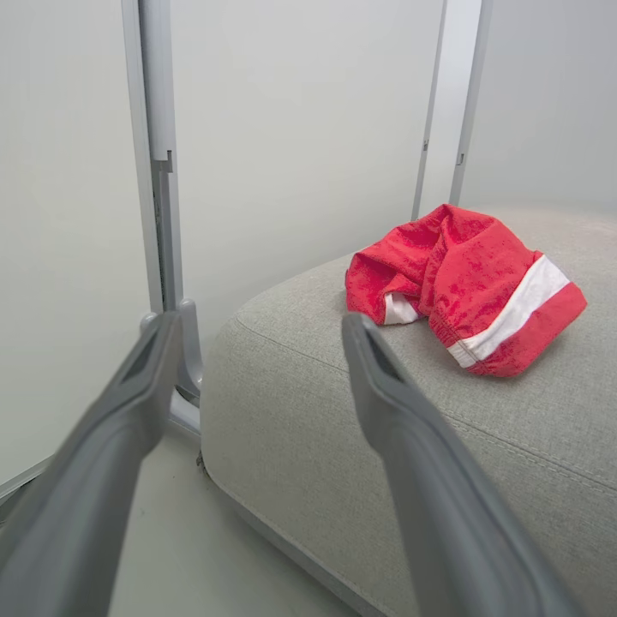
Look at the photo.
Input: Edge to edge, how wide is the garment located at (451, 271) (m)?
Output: 0.182 meters.
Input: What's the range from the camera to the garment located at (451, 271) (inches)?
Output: 14.5 inches.
